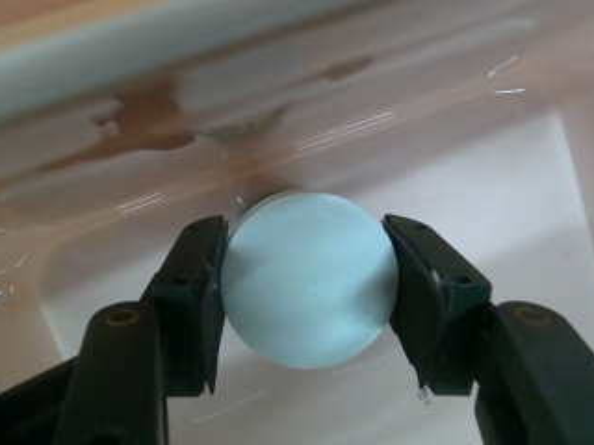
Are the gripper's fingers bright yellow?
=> No, they're black.
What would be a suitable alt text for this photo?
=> Two black gripper fingers hold a round, pale blue object above a light-coloured, shiny tray-like surface.
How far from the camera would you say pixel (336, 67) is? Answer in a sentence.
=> Measured from the camera, pixel (336, 67) is 13.8cm away.
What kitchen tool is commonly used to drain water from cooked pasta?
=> A colander
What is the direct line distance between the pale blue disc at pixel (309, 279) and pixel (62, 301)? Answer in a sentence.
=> The real-world distance between the pale blue disc at pixel (309, 279) and pixel (62, 301) is approximately 10.1cm.
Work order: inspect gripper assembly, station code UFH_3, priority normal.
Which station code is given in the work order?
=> UFH_3
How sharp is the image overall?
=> It is somewhat soft and grainy, with fine detail hard to make out.
